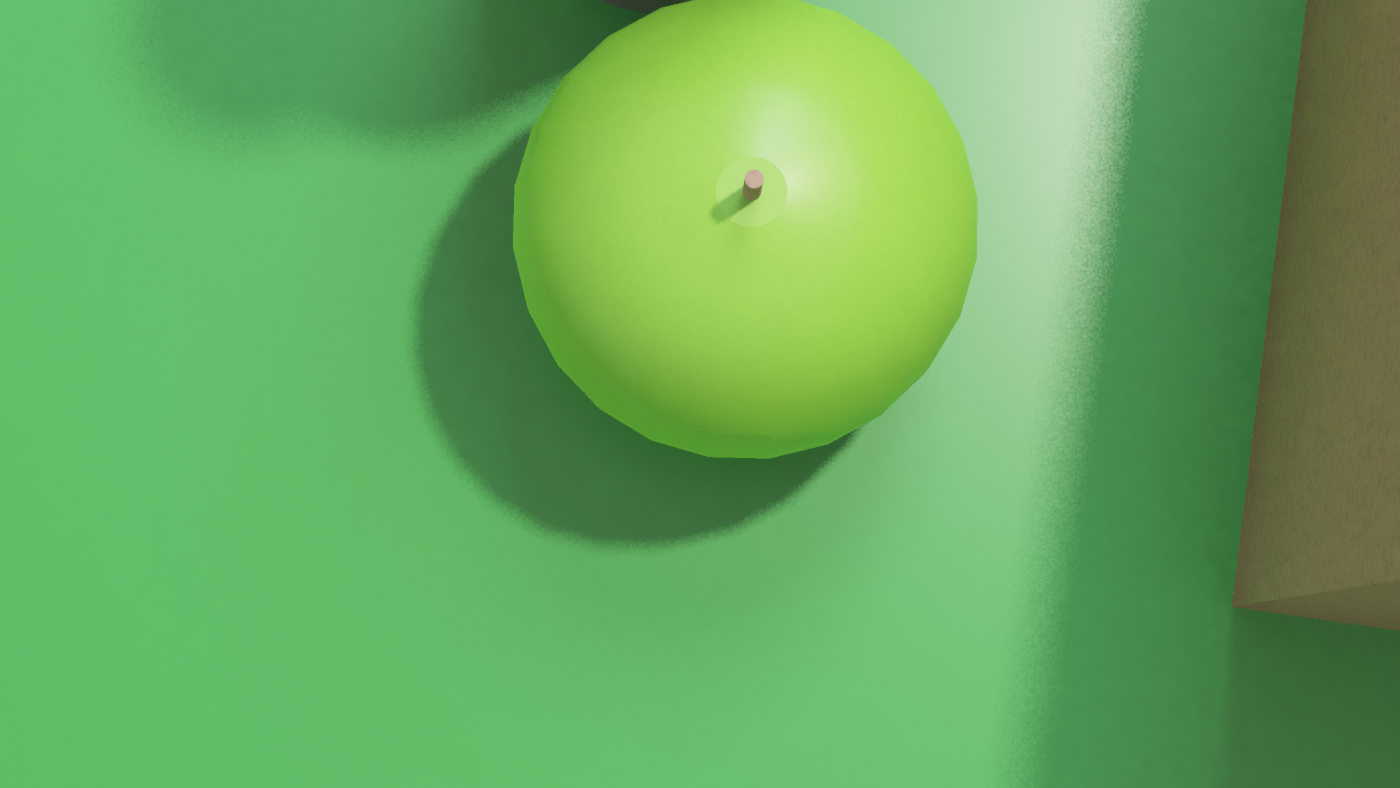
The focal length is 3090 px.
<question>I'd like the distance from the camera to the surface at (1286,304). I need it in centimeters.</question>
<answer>45.6</answer>
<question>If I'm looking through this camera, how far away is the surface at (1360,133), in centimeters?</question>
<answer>42.0</answer>
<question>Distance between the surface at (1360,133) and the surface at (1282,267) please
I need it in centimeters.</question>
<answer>4.7</answer>
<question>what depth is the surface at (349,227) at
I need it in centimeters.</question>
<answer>47.0</answer>
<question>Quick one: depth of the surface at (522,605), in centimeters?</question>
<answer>46.4</answer>
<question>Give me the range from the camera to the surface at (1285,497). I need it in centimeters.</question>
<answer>43.6</answer>
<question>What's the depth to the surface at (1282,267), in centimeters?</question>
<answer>46.4</answer>
